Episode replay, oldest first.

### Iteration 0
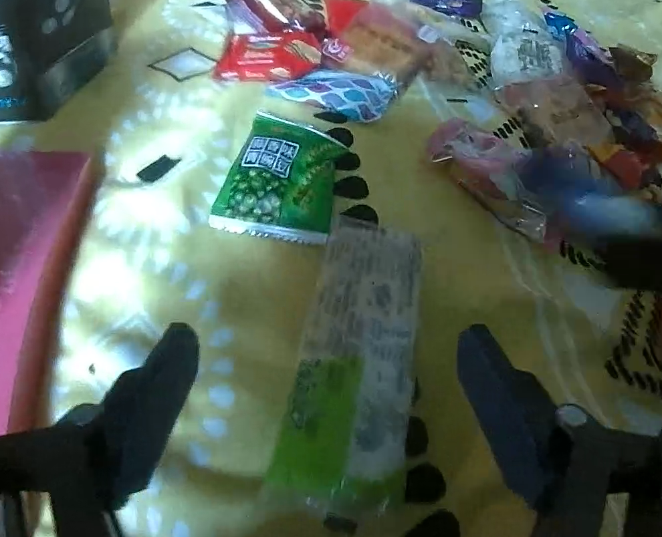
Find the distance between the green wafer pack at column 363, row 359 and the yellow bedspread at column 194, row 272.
0.071m.
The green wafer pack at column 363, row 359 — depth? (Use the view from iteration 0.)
0.121m.
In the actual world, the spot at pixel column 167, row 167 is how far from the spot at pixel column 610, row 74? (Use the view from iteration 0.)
0.306m.

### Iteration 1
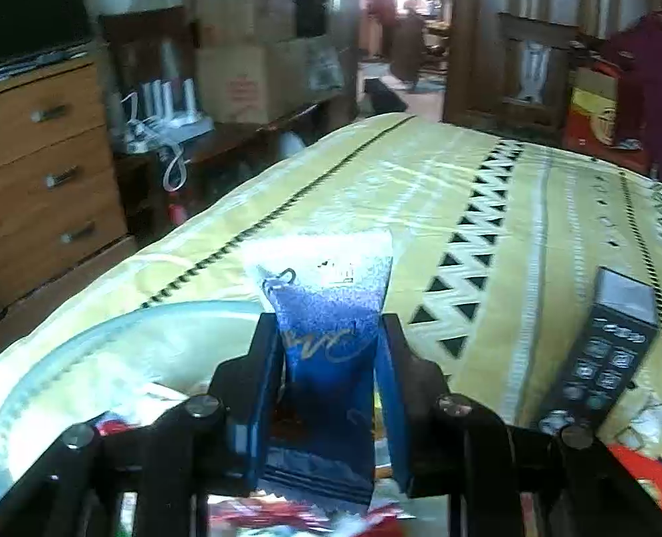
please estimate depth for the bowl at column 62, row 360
0.280m.
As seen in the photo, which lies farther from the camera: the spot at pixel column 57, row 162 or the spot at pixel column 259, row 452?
The spot at pixel column 57, row 162.
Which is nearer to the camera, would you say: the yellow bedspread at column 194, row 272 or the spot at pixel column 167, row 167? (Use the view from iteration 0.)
The yellow bedspread at column 194, row 272.
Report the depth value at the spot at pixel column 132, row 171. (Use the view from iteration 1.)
1.271m.
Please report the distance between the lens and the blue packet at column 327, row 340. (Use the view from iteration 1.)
0.107m.
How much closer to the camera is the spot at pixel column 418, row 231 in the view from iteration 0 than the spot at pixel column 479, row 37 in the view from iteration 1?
1.532m.
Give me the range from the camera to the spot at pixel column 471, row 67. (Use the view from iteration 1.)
1.794m.
